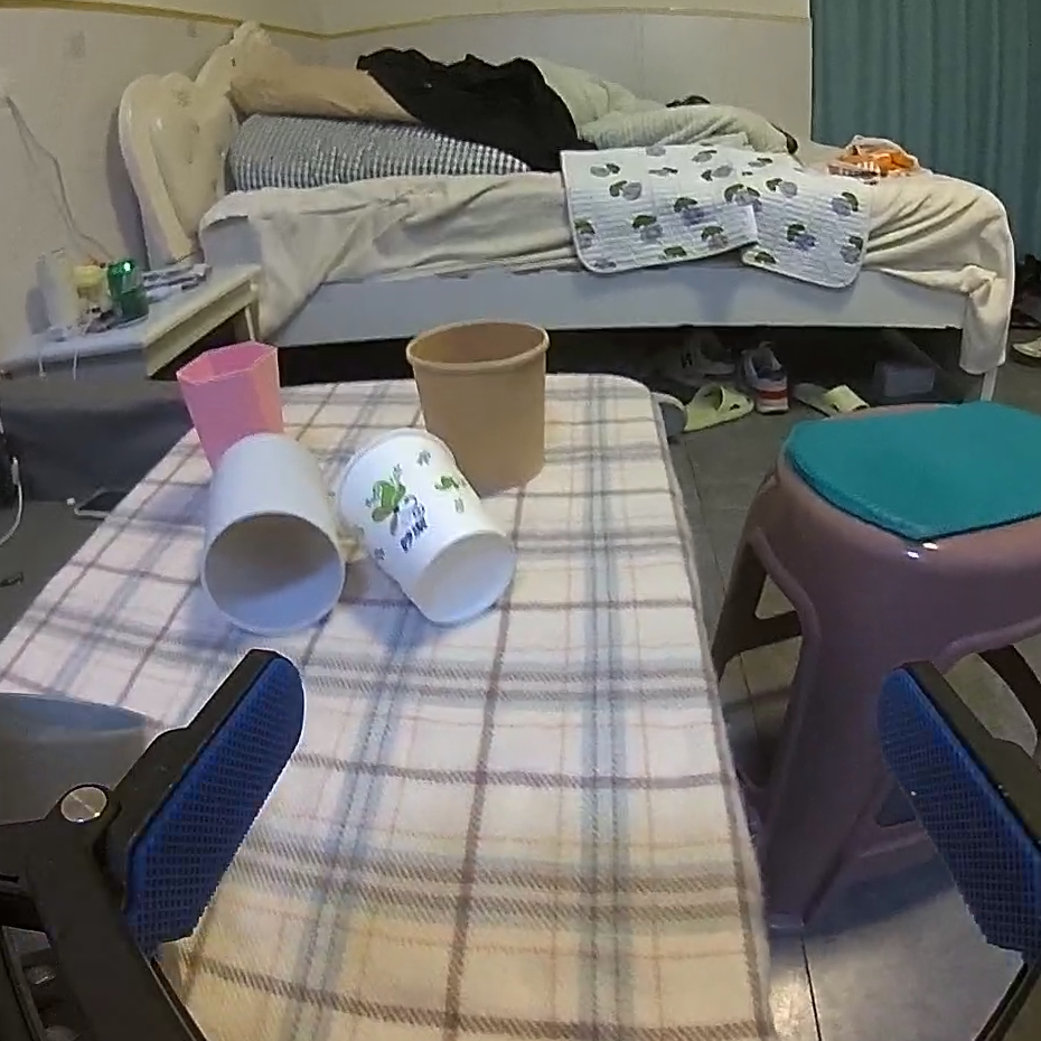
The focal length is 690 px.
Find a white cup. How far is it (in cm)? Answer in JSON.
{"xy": [410, 503], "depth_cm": 30.7}
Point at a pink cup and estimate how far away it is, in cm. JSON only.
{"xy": [230, 392], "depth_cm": 37.5}
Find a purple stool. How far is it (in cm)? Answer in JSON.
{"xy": [875, 599], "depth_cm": 45.2}
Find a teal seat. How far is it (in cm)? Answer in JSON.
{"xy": [931, 472], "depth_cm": 51.1}
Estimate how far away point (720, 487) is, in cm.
139.0
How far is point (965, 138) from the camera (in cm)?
265.0
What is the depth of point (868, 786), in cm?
49.8
